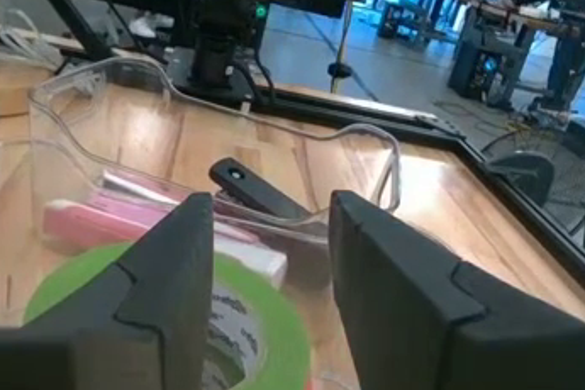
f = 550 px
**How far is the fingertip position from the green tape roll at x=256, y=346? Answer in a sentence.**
The distance separating the green tape roll at x=256, y=346 from the fingertips is 14.6cm.

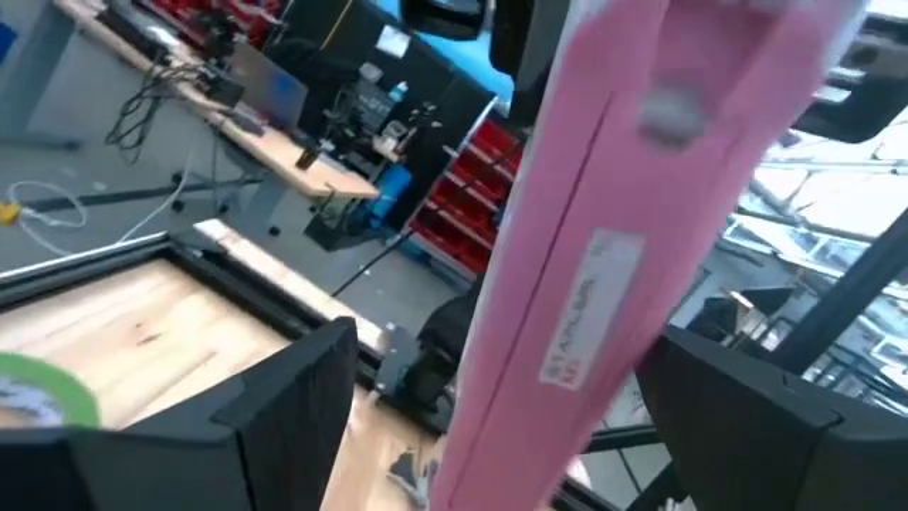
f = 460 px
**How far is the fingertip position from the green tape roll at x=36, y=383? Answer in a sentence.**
The distance separating the green tape roll at x=36, y=383 from the fingertips is 36.3cm.

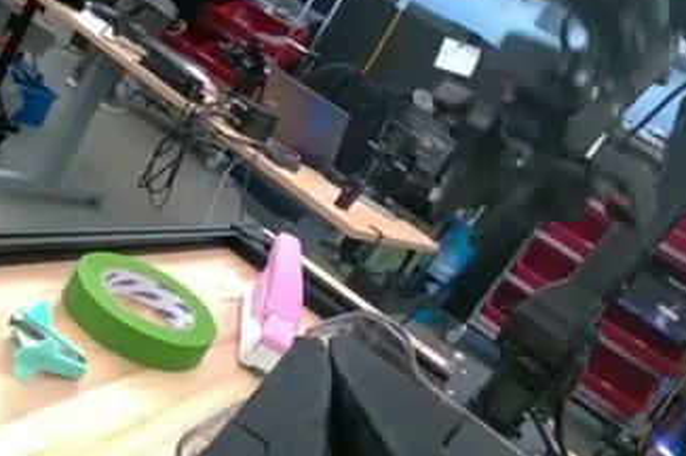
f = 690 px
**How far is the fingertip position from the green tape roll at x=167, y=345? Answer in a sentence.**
The distance separating the green tape roll at x=167, y=345 from the fingertips is 39.5cm.

